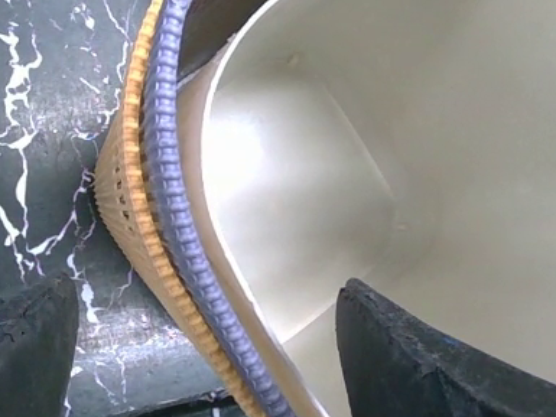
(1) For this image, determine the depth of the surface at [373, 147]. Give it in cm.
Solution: 44.5 centimeters.
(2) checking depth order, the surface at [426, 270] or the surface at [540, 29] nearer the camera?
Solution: The surface at [540, 29].
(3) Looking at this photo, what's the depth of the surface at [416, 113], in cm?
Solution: 40.0 centimeters.
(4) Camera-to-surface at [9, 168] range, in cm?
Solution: 41.4 centimeters.
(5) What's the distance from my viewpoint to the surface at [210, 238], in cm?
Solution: 14.2 centimeters.
